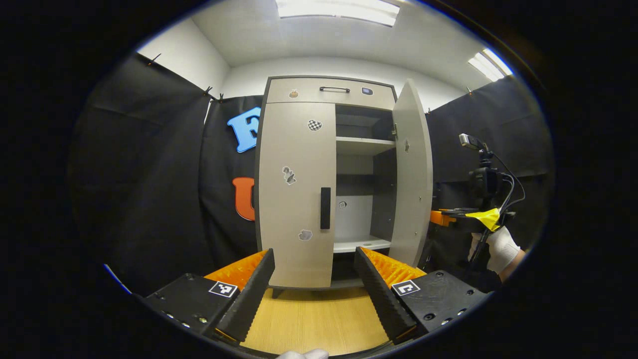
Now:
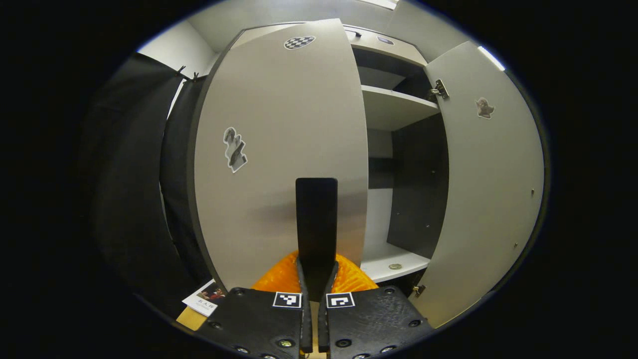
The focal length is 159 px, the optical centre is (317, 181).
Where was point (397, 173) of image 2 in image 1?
[375, 185]
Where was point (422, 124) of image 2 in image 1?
[387, 154]
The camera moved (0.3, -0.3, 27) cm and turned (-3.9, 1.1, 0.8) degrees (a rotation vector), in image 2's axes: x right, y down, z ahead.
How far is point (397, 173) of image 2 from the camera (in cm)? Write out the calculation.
Match in image 1: (375, 185)
Lens distortion: too large to triangulate
Estimated depth ~ 47.5 cm
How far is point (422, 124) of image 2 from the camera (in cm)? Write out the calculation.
Match in image 1: (387, 154)
Lens distortion: too large to triangulate
Estimated depth ~ 31.7 cm
